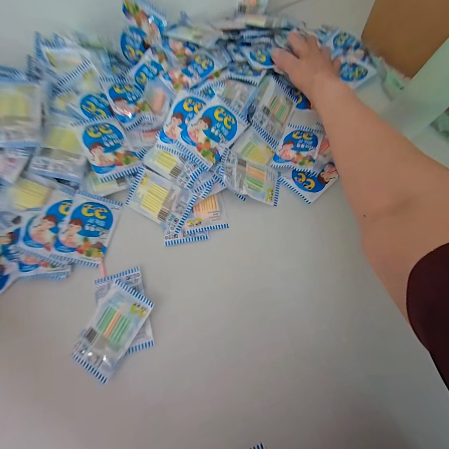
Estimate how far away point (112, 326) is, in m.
0.272
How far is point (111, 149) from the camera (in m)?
0.326
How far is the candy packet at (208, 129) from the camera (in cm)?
32.3
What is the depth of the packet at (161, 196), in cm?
32.9
